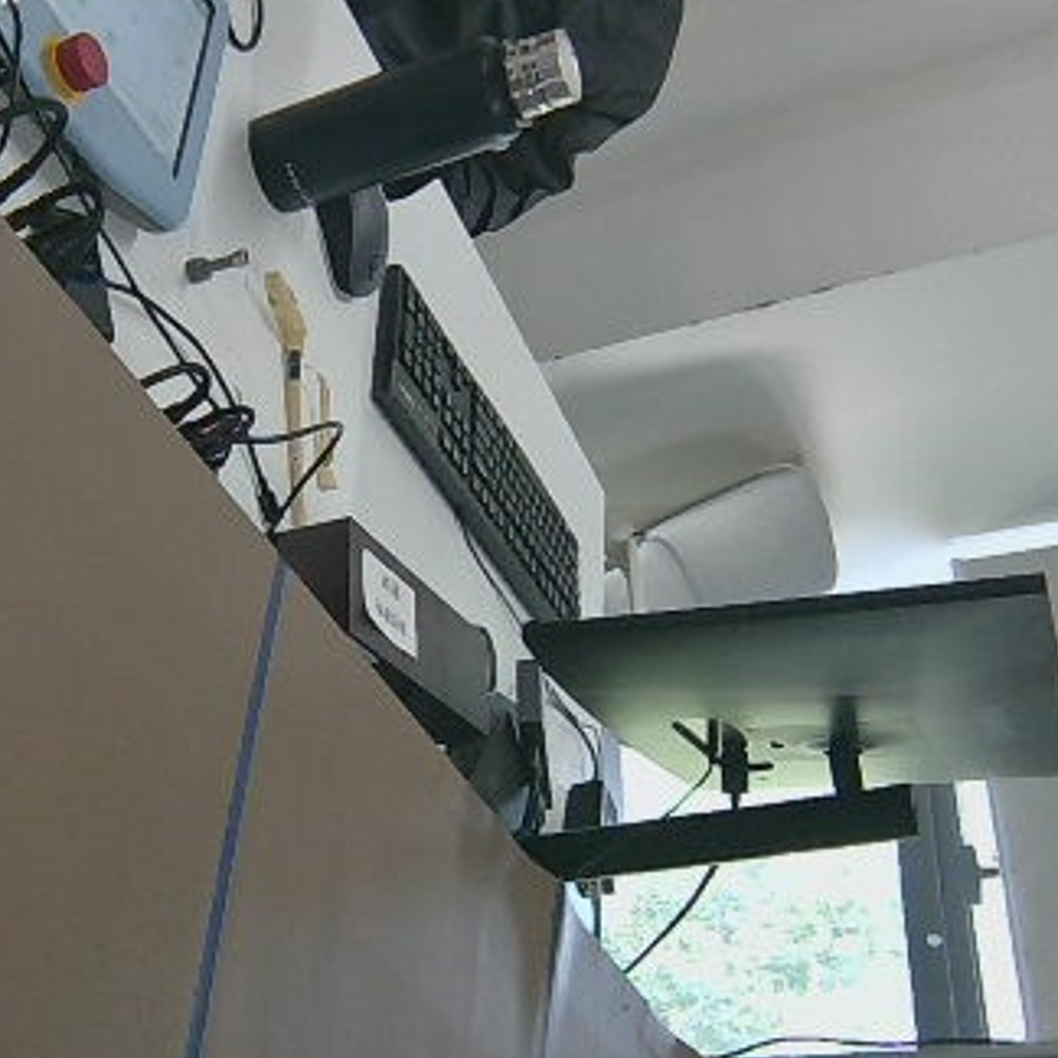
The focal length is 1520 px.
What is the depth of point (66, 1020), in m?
0.565
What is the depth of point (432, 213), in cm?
138.3
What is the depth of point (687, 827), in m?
1.175
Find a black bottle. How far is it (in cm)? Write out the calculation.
Pixel: (439, 109)
Endpoints: (260, 173), (577, 62)
Size in the image = sqrt((577 - 260)^2 + (173 - 62)^2) = 336 px
True size ≈ 22.9 cm
Depth = focal length * true size / size in the image = 1520 * 22.9 / 336 = 103.6 cm
